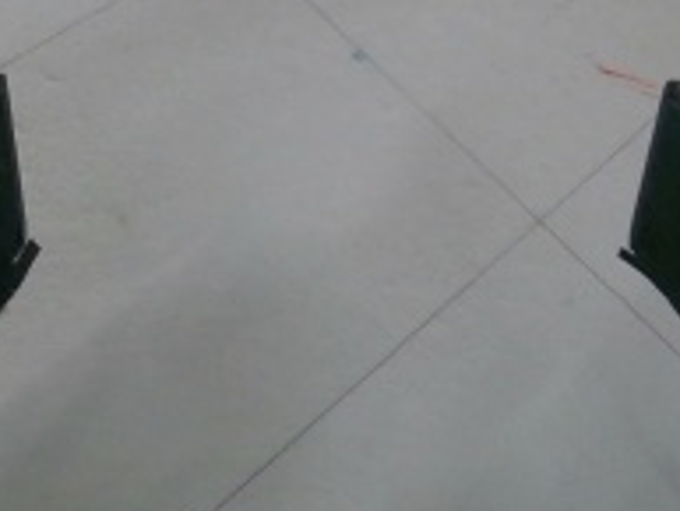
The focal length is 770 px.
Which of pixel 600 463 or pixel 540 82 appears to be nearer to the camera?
pixel 600 463

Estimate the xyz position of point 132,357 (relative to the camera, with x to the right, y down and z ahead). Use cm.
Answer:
(-3.5, 1.7, 12.8)

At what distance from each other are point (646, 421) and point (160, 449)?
0.268 ft

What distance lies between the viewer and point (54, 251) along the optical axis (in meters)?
0.133

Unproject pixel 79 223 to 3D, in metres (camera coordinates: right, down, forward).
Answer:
(-0.048, -0.006, 0.136)

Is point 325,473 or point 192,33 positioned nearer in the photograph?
point 325,473

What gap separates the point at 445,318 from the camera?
0.139m

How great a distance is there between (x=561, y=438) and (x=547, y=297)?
0.025m

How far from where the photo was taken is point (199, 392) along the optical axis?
128mm

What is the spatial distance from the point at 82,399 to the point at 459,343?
0.065 m

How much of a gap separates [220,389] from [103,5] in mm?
85

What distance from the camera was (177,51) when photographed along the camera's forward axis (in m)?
0.153

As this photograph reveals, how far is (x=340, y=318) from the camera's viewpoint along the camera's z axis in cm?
13.6

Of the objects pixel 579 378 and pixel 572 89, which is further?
pixel 572 89

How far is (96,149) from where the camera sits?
14.2 centimetres

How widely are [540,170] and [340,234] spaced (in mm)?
43

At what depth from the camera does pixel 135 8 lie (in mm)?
156

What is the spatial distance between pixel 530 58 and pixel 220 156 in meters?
0.070

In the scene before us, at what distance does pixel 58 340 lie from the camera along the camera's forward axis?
0.128m

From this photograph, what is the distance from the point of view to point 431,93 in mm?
157

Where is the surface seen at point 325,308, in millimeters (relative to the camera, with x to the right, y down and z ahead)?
(-3, 9, 137)
